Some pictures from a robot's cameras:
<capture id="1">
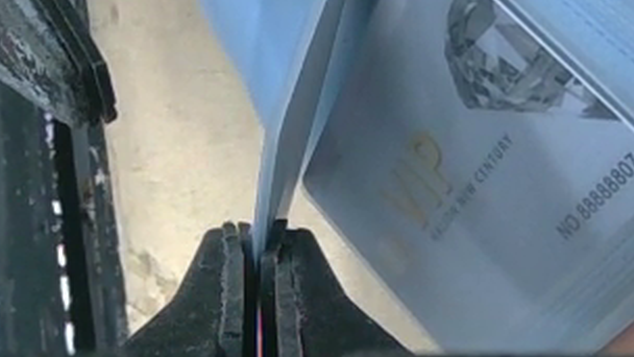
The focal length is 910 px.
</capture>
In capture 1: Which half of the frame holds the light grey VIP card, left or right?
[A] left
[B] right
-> B
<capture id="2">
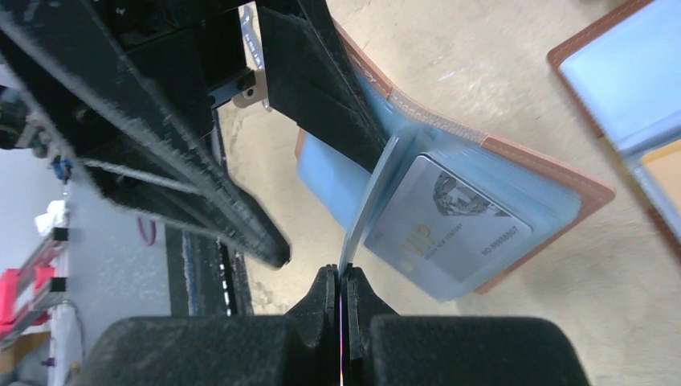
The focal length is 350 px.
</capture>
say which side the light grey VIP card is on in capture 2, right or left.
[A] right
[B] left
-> A
